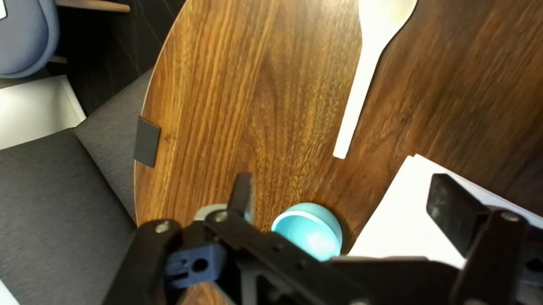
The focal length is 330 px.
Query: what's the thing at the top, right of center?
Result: It's a white spoon, with its bowl end cut off by the top edge of the photo.
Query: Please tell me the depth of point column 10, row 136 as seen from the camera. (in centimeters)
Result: Approx. 148.1 cm
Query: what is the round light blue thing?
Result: It's a light blue cup or small bowl.
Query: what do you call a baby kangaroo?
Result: A joey
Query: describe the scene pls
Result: A wooden table with a curved edge is seen from above, with a white utensil, a light blue container and a flat white item on it. Dark gripper parts cover the bottom of the view. Grey upholstered seating and a dark floor are visible to the left.
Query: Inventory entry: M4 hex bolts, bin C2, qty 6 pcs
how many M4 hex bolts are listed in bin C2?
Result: 6 pcs
